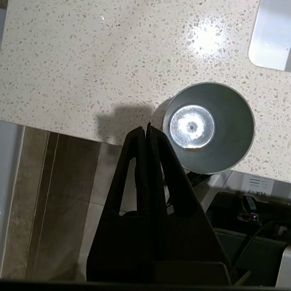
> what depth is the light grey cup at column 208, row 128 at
The depth is 0.331 metres.
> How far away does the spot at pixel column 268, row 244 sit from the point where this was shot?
The camera is 0.362 metres from the spot at pixel column 268, row 244.
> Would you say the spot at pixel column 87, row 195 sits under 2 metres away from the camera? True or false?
true
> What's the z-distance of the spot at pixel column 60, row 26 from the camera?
0.334 metres or so.
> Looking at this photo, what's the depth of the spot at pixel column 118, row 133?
Around 0.340 metres.
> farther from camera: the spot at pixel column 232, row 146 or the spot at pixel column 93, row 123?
Probably the spot at pixel column 93, row 123.
